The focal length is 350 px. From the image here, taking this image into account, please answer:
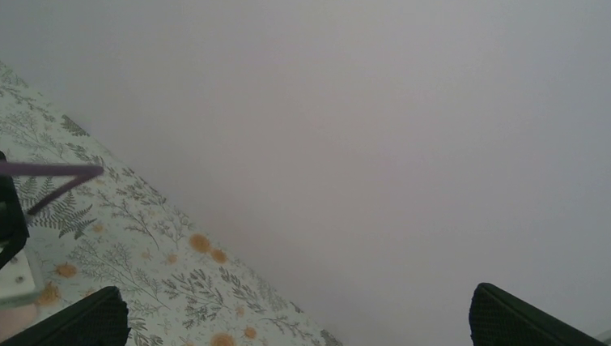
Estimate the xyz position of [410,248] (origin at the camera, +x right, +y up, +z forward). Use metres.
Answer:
(0.161, -0.116, 0.536)

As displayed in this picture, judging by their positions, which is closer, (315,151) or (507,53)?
(507,53)

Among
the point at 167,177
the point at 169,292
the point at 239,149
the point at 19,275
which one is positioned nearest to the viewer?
the point at 19,275

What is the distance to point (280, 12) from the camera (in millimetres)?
460

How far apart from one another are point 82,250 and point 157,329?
5.84 inches

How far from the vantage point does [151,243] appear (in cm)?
53.6

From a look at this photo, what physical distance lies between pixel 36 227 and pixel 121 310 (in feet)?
1.530

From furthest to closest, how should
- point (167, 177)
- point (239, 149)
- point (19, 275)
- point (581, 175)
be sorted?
point (167, 177)
point (239, 149)
point (581, 175)
point (19, 275)

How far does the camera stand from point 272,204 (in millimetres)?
573

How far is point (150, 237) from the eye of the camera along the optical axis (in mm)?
543

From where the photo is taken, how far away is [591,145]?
1.389 feet

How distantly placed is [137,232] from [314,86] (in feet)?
1.156

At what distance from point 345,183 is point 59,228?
0.407 meters

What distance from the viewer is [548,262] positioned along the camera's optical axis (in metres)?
0.489

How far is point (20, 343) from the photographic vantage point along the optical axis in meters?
0.061

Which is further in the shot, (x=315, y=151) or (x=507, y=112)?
(x=315, y=151)

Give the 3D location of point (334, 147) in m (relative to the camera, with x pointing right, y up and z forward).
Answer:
(0.042, 0.037, 0.508)

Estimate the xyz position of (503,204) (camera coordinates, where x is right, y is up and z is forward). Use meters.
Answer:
(0.268, -0.043, 0.475)

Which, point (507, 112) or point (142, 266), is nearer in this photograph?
point (507, 112)

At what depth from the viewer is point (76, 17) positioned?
541 mm

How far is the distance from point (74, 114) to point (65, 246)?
281mm

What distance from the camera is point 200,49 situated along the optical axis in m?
0.508

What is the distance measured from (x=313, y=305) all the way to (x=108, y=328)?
0.587 m
